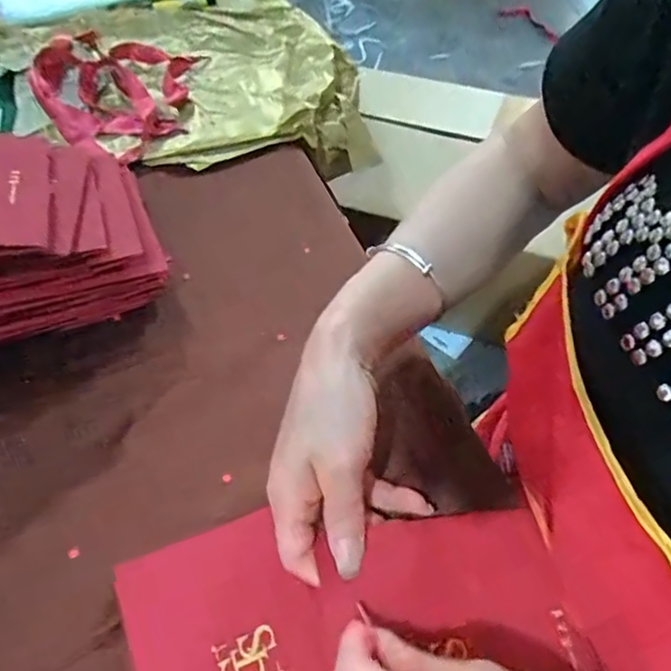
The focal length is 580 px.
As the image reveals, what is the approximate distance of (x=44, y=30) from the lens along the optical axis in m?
0.624

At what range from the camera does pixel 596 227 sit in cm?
20.7

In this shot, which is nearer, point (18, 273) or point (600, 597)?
point (600, 597)

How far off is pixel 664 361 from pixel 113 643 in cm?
29.2

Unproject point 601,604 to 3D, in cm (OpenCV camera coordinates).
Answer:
(10.7, 10.8, 23.4)

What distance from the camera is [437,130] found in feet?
3.252

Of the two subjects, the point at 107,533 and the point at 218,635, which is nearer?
the point at 218,635

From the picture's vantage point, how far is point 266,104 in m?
0.585

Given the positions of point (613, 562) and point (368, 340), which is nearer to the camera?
point (613, 562)

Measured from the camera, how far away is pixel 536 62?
5.617 ft

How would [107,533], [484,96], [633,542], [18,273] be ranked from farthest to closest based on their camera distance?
1. [484,96]
2. [18,273]
3. [107,533]
4. [633,542]

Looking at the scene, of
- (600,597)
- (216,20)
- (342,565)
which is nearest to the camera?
(600,597)

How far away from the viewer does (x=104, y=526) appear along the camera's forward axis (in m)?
0.334

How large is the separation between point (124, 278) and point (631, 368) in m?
0.337

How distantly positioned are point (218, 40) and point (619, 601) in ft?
2.128

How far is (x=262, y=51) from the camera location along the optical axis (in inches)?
24.57

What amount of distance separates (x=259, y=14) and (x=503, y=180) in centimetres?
46.4

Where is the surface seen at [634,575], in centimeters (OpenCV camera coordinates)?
(10.3, 8.3, 20.2)

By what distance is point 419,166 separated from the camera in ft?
3.234

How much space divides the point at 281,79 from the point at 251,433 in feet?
1.315

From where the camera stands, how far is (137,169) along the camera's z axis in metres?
0.515

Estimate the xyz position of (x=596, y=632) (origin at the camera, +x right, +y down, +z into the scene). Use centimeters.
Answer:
(11.1, 12.7, 24.9)

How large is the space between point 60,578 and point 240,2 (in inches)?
25.47
